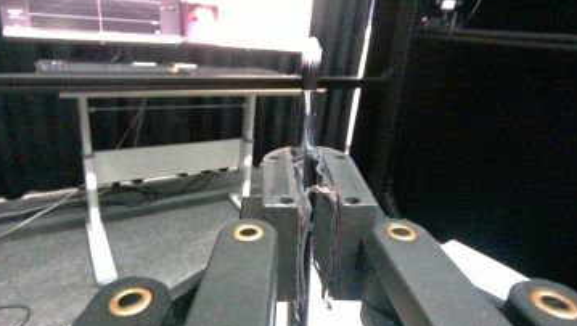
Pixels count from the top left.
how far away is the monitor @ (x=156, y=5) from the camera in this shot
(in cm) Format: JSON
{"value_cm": 151}

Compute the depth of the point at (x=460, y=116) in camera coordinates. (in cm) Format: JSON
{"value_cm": 127}

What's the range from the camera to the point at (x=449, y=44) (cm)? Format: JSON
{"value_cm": 129}

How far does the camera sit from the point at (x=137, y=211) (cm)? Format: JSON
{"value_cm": 180}

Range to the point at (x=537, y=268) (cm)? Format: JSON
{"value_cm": 108}

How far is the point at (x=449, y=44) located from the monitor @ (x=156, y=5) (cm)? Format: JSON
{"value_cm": 121}

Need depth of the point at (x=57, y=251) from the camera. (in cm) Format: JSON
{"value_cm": 142}

